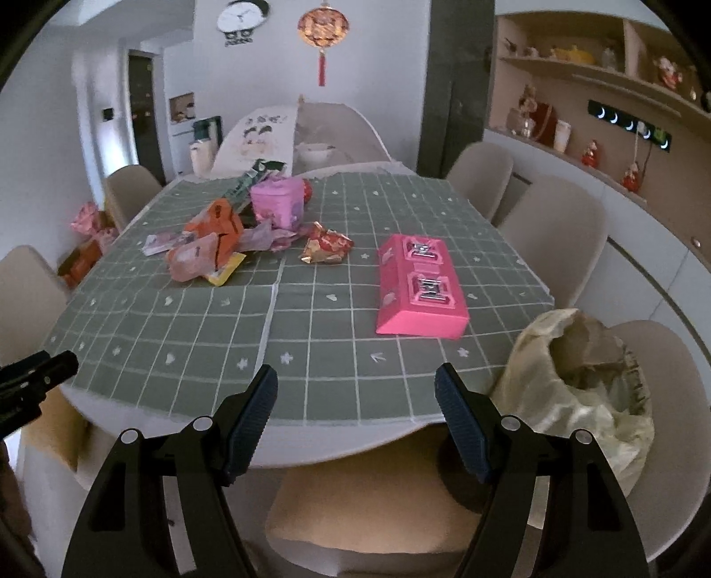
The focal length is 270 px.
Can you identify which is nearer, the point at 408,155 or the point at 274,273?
the point at 274,273

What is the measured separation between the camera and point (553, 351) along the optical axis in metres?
0.26

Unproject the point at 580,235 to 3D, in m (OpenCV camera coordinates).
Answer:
(0.735, -0.208, 0.660)

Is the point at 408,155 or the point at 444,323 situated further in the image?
the point at 408,155

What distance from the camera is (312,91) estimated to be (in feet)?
5.20

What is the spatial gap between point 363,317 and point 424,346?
8.0 cm

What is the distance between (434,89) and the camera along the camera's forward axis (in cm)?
153.3

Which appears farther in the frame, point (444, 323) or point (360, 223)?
point (360, 223)

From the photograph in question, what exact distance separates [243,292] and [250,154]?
2.005ft

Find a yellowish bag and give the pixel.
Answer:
(582, 391)

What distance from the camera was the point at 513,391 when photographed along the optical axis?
8.90 inches

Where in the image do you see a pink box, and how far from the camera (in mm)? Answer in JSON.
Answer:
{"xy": [420, 285], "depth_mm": 318}

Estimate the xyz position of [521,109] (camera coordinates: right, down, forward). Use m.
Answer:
(0.942, -1.085, 1.078)

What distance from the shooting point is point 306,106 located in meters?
0.81

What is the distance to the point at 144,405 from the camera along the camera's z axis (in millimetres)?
213

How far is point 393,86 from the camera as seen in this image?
165.0cm

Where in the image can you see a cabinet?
(622, 147)

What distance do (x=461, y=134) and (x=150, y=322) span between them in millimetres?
1826

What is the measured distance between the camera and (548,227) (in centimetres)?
77.2

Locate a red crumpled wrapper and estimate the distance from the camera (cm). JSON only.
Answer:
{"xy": [327, 243], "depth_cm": 41.5}

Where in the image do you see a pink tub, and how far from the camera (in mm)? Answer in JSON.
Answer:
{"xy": [278, 202], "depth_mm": 413}

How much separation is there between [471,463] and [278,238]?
1.353ft

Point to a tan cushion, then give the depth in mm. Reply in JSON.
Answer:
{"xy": [378, 511], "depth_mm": 314}
